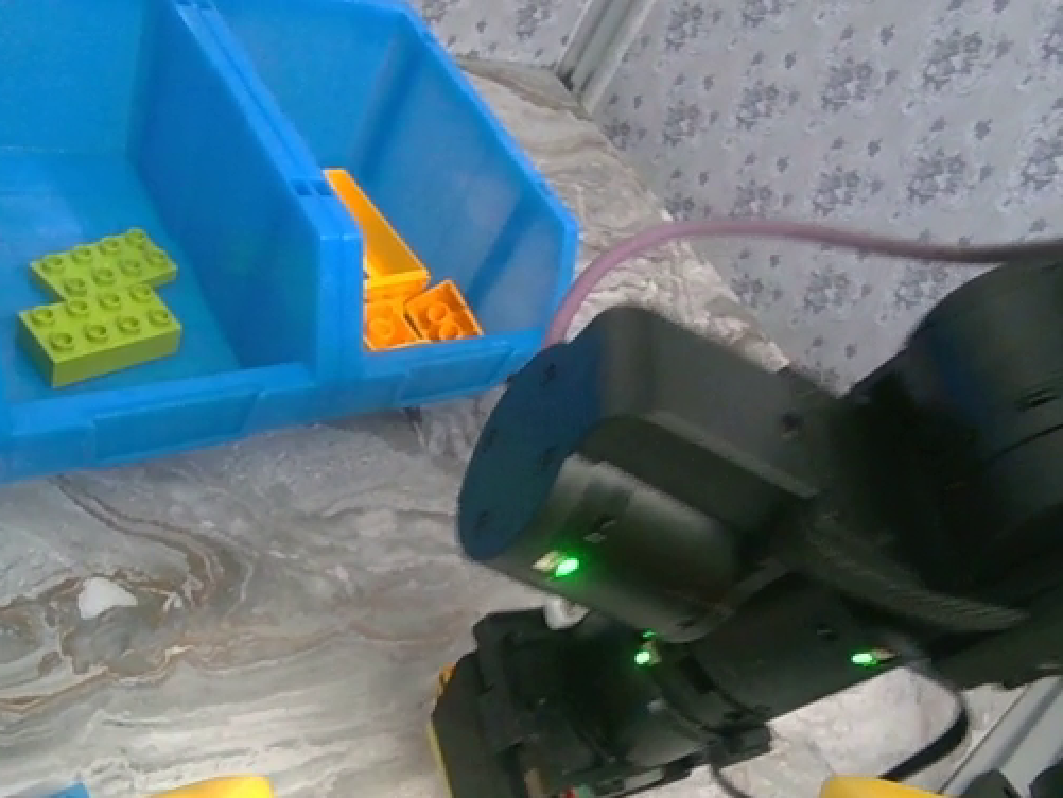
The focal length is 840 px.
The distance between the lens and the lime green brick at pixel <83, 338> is 0.380 meters.
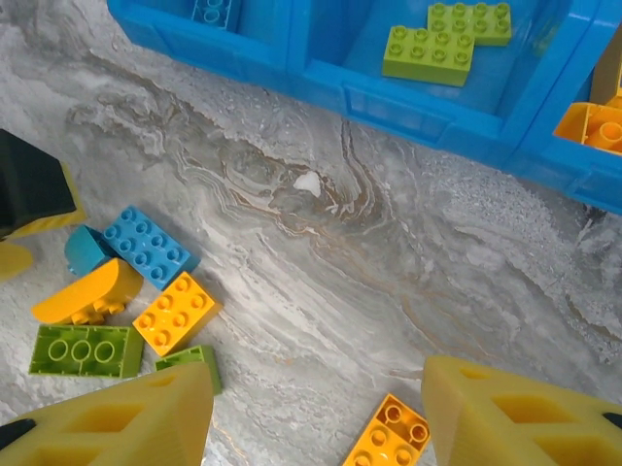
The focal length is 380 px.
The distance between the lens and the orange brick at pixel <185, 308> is 0.245 meters.
